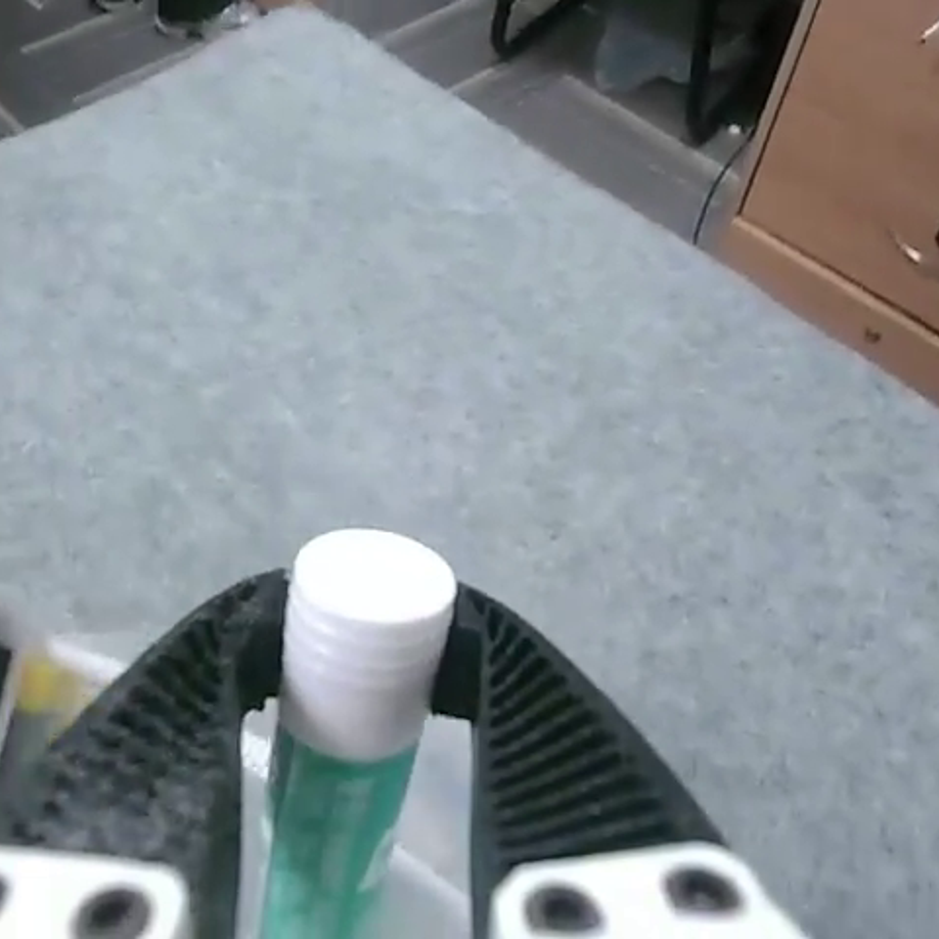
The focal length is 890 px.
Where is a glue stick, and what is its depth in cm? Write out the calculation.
Location: (370, 607)
Edges: (279, 728), (414, 748)
Size in the image = sqrt((414 - 279)^2 + (748 - 728)^2) = 136 px
True size ≈ 1.9 cm
Distance from the camera = focal length * true size / size in the image = 890 * 1.9 / 136 = 12.4 cm
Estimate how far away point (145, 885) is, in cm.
7.2
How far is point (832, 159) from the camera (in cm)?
101.2
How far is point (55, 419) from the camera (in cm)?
42.4
